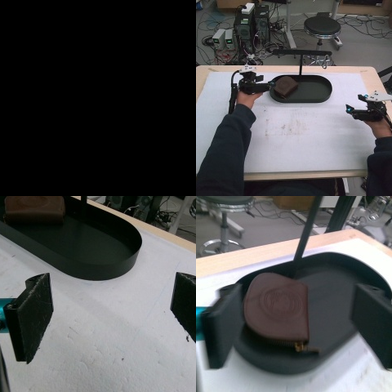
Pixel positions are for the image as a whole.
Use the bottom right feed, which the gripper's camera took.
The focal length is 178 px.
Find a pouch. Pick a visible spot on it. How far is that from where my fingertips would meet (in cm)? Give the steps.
Where the fingertips would meet: at (296, 305), depth ~ 11.4 cm
Pouch: at (278, 306), depth ~ 22.5 cm
Forward = object depth - fingertip depth = 22.5 - 11.4 = 11.1 cm
Right of the fingertips ~ -1.4 cm
Down from the fingertips ~ 0.8 cm
Distance = sqrt(forward**2 + right**2 + down**2) = sqrt(11.1**2 + (-1.4)**2 + 0.8**2) = 11.2 cm
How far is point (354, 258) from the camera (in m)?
0.36
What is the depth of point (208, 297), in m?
0.25
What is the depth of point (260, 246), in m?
0.41
